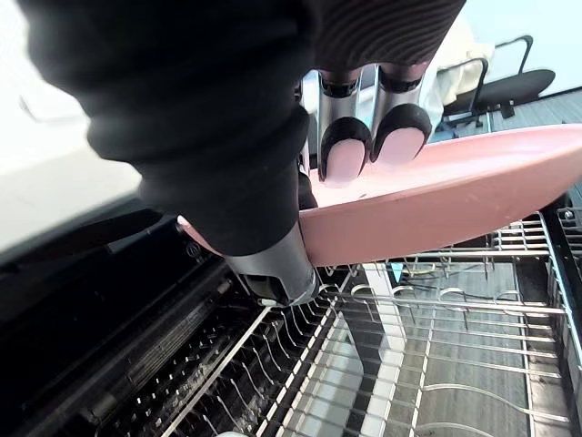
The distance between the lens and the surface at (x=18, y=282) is 0.173m.
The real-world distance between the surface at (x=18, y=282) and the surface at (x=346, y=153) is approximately 0.216m.
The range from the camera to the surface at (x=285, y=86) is 0.045m.
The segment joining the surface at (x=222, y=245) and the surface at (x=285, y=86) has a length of 0.039m.
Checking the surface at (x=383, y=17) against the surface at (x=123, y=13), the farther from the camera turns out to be the surface at (x=383, y=17).
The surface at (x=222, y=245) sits 0.069m from the camera.
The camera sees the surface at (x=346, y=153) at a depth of 0.106m.
